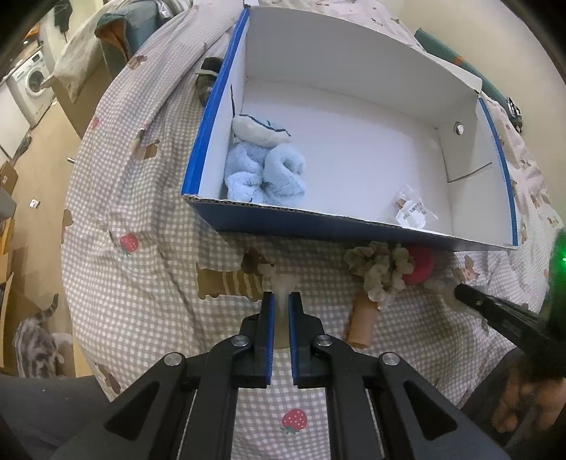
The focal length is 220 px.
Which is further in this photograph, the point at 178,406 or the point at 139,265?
the point at 139,265

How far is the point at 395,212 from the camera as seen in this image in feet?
0.798

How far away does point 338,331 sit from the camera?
0.189m

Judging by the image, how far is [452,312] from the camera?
7.84 inches

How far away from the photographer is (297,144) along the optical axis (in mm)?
239

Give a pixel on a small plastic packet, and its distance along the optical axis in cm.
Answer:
(409, 211), 23.8 cm

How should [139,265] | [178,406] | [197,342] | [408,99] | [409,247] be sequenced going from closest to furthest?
[178,406], [197,342], [139,265], [409,247], [408,99]

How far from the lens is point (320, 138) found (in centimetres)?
24.4

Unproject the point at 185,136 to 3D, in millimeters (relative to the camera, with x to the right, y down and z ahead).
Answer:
(-129, -141, 249)

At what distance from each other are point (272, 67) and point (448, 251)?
1.156ft

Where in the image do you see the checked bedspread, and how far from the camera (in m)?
(149,198), 0.202 m

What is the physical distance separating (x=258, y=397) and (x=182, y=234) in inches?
6.36

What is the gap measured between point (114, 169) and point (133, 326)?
0.642 feet

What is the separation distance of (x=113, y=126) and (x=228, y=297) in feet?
0.952

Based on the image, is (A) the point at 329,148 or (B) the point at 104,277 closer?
(B) the point at 104,277

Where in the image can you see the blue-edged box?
(318, 222)

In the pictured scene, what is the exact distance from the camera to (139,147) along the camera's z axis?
0.739ft

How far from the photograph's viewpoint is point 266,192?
0.196m

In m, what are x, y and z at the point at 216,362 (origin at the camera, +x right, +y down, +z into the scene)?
(-0.023, 0.043, 0.067)

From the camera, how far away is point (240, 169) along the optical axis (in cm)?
19.1

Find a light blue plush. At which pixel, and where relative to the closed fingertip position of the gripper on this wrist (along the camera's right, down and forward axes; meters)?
(259, 167), offset (-0.020, -0.103, 0.064)
